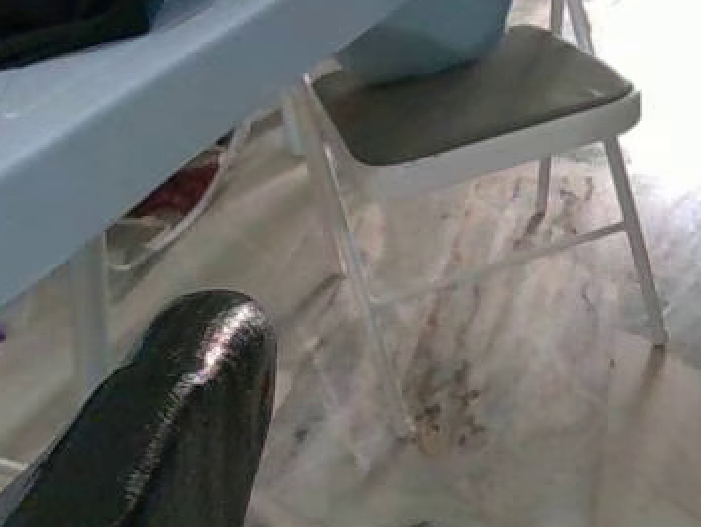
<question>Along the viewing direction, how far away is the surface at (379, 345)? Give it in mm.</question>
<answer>about 1034 millimeters</answer>
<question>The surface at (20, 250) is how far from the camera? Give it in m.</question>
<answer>about 0.286 meters</answer>
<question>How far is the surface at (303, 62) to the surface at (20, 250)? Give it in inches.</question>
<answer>about 6.2 inches</answer>
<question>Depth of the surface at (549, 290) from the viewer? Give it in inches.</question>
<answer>about 48.7 inches</answer>
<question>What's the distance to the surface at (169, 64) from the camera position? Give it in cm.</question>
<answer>about 32.4 centimeters</answer>
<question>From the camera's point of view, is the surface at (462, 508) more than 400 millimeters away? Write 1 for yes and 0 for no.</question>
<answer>1</answer>
